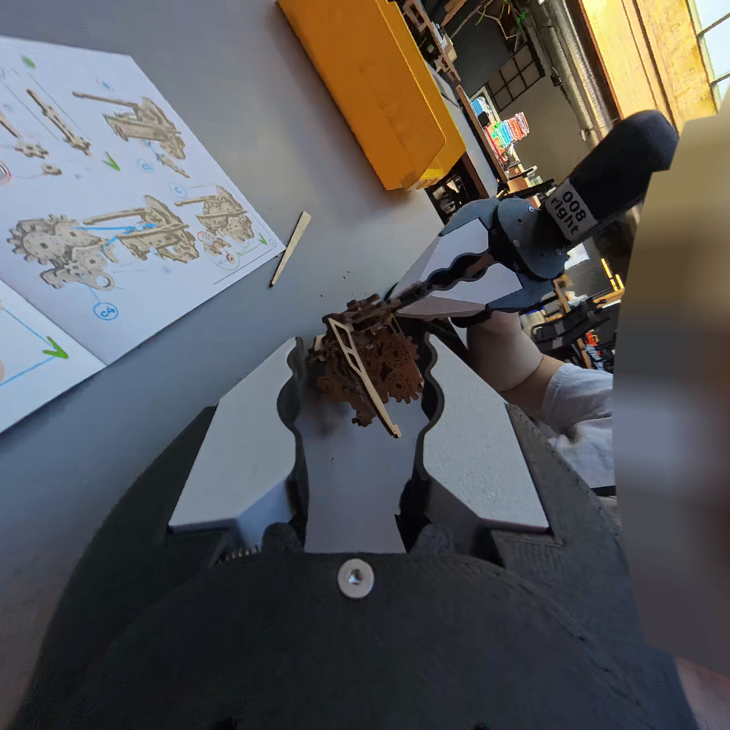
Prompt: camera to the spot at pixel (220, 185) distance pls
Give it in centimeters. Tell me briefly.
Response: Looking through the camera, the spot at pixel (220, 185) is about 21.3 centimetres away.

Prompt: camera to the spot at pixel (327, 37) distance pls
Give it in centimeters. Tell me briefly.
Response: Looking through the camera, the spot at pixel (327, 37) is about 38.8 centimetres away.

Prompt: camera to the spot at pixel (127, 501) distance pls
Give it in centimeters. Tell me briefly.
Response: Looking through the camera, the spot at pixel (127, 501) is about 6.6 centimetres away.

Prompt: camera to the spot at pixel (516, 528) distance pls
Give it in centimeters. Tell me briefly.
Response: Looking through the camera, the spot at pixel (516, 528) is about 6.1 centimetres away.

